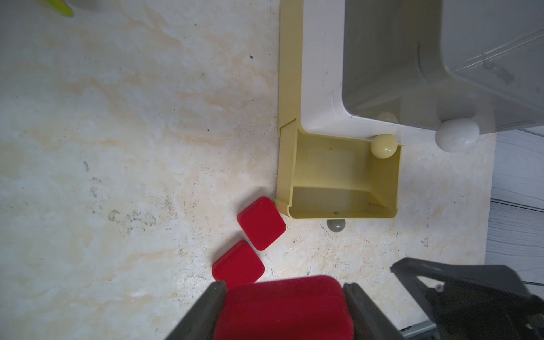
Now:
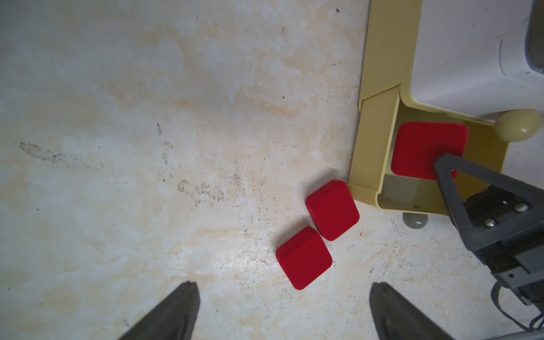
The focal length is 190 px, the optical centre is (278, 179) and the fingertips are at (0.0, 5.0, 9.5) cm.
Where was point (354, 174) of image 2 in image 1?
[278, 191]
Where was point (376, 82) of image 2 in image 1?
[286, 114]
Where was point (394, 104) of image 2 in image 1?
[295, 133]
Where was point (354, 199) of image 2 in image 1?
[279, 212]
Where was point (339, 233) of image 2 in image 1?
[268, 243]
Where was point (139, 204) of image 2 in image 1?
[68, 237]
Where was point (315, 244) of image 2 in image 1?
[246, 256]
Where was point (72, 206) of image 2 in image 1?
out of view
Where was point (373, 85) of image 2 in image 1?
[284, 117]
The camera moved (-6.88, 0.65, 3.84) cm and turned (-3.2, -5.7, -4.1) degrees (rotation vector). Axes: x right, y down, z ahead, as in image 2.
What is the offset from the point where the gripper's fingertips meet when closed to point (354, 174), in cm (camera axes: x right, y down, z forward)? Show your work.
In image 1: (278, 191)
Lens distortion: small
Corrected for the turn = (278, 191) rotated by (3.2, 5.7, 4.1) degrees = (296, 181)
Parallax in x = 296 - 354 = -58 px
Pixels from centre = 296 - 278 = 18 px
Depth = (focal length · move right - pixels from centre · move ahead) / parallax = (190 · (-6.88) - 18 · 3.84) / (-58) = (-1307.2 - 69.12) / (-58) = -1376.32 / (-58) = 23.7 cm
Right of the camera = (x - centre x) · depth / focal length = (354 - 278) · 23.7 / 190 = 9.5 cm
Down from the camera = (y - centre y) · depth / focal length = (174 - 179) · 23.7 / 190 = -0.6 cm
Offset = (right, down, depth) - fingertips = (9.5, -0.6, 23.7) - (0.0, 5.0, 9.5) = (9.5, -5.6, 14.2) cm
Between the fingers? no
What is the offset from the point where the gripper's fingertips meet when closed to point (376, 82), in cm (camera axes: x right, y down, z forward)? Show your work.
In image 1: (286, 114)
Lens distortion: small
Corrected for the turn = (286, 114) rotated by (3.2, 5.7, 4.1) degrees = (311, 103)
Parallax in x = 311 - 376 = -65 px
Pixels from centre = 311 - 278 = 33 px
Depth = (focal length · move right - pixels from centre · move ahead) / parallax = (190 · (-6.88) - 33 · 3.84) / (-65) = (-1307.2 - 126.72) / (-65) = -1433.92 / (-65) = 22.1 cm
Right of the camera ≈ 11.4 cm
Down from the camera ≈ -10.7 cm
Offset = (right, down, depth) - fingertips = (11.4, -10.7, 22.1) - (0.0, 5.0, 9.5) = (11.4, -15.7, 12.6) cm
Between the fingers? no
